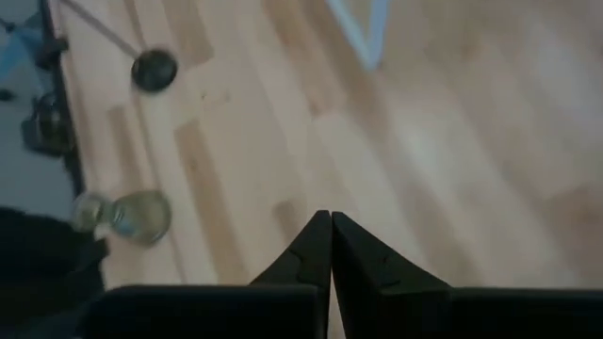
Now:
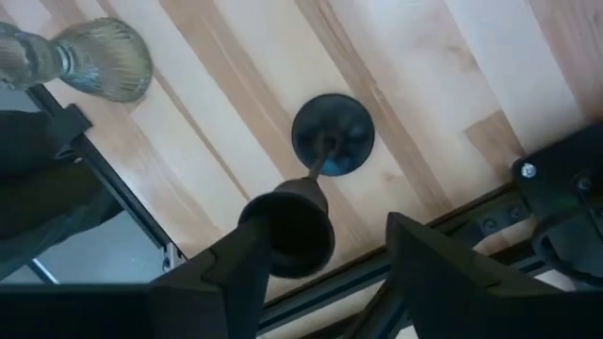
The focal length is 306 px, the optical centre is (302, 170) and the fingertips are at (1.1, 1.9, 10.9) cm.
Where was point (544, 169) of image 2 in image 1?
out of view
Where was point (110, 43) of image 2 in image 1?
[149, 206]
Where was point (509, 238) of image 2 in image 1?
out of view
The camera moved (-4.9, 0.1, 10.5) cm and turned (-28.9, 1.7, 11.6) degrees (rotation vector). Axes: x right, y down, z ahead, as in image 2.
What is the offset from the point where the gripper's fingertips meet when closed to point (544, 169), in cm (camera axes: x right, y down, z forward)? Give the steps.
Match in image 1: out of view, so can't triangulate
Depth by eye ≈ 20.5 cm
Right of the camera ≈ 16.4 cm
Down from the camera ≈ -0.1 cm
Offset = (right, down, depth) − fingertips = (16.4, -0.1, 20.5) − (1.1, 1.9, 10.9) = (15.3, -2.0, 9.6) cm
Is that point where the fingertips would close? no
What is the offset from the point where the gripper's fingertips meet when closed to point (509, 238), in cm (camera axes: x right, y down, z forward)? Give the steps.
Match in image 1: out of view, so can't triangulate
Depth by eye ≈ 23.5 cm
Right of the camera ≈ 16.1 cm
Down from the camera ≈ 5.3 cm
Offset = (right, down, depth) − fingertips = (16.1, 5.3, 23.5) − (1.1, 1.9, 10.9) = (15.0, 3.4, 12.6) cm
Is that point where the fingertips would close? no
